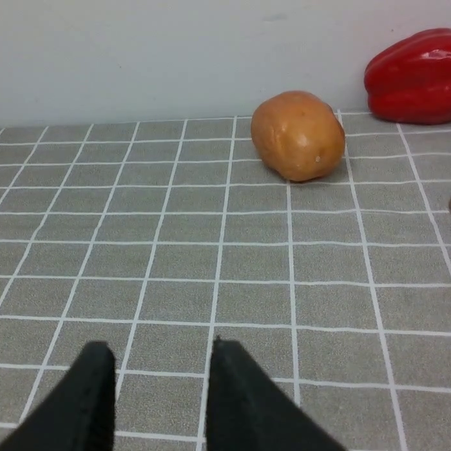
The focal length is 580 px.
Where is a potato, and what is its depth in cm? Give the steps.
Location: (297, 135)
Opposite edges: (277, 95), (318, 177)
Apparent size = √((318 - 277)² + (177 - 95)²) = 92 px
Physical size ≈ 7.3 cm
Distance from the camera = focal length × physical size / apparent size = 580 × 7.3 / 92 = 46.0 cm
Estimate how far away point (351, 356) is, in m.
0.31
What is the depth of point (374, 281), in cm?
36.0
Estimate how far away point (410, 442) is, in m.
0.27
